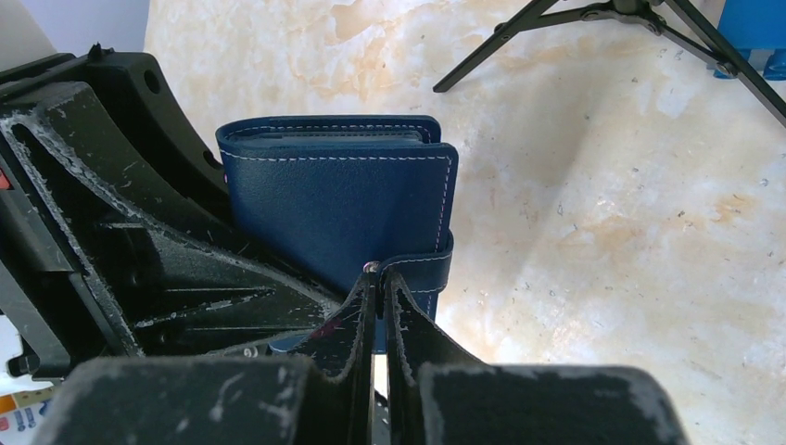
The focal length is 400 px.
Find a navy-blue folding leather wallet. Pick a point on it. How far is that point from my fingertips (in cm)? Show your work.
Where the fingertips would meet: pixel (382, 280), depth ≈ 14.9 cm
Navy-blue folding leather wallet: pixel (342, 180), depth ≈ 12.5 cm
Forward = object depth - fingertip depth = 12.5 - 14.9 = -2.4 cm
Right of the fingertips ≈ -1.2 cm
Down from the fingertips ≈ -3.4 cm
Total distance = sqrt(forward^2 + right^2 + down^2) = sqrt((-2.4)^2 + (-1.2)^2 + (-3.4)^2) = 4.3 cm
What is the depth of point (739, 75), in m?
0.147
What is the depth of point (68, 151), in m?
0.098
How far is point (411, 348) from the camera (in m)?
0.080
